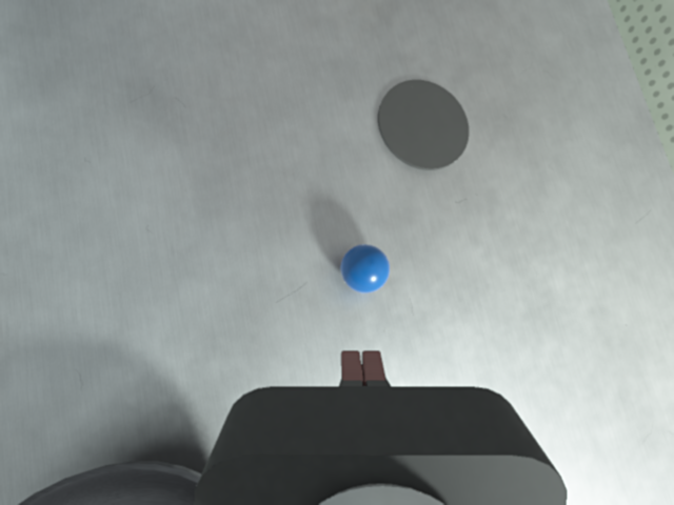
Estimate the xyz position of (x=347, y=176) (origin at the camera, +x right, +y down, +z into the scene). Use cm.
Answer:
(0.9, -7.0, 30.3)

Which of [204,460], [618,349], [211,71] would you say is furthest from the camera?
[618,349]

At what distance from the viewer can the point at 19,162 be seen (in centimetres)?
25.1

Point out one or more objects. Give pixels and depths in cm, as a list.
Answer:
- ball (364, 268): 25.0 cm
- coaster (423, 124): 32.5 cm

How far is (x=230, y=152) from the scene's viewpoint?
0.937 feet

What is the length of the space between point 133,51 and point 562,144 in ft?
1.42

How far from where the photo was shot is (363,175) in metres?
0.31

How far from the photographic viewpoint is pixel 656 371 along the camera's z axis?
1.091ft

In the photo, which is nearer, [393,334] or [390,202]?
[393,334]

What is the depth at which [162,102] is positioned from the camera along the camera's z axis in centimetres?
28.1

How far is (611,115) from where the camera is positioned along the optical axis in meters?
0.38

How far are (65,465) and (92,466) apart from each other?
0.053ft

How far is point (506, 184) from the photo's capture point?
1.105 ft

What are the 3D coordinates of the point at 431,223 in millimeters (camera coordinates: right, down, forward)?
(89, -27, 312)

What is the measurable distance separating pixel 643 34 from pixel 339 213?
553 millimetres

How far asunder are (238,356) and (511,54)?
1.383ft

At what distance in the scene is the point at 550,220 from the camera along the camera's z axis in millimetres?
340

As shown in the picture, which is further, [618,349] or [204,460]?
[618,349]
